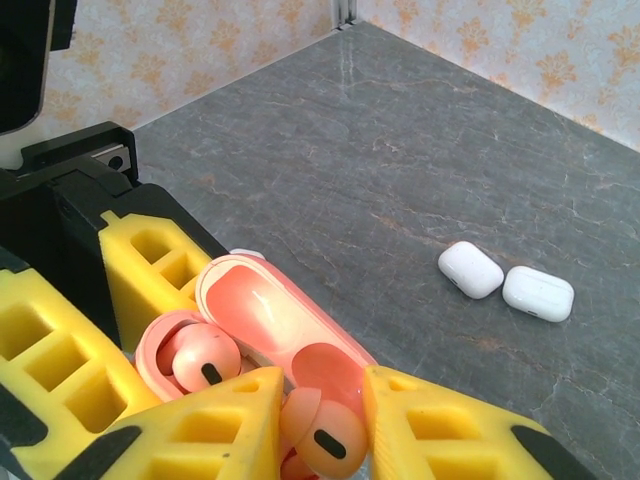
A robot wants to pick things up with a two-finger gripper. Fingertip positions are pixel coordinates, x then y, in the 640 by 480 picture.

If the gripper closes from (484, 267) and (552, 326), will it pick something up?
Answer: No

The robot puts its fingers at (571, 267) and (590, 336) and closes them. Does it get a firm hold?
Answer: No

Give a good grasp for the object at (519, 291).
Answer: [[508, 325], [526, 260]]

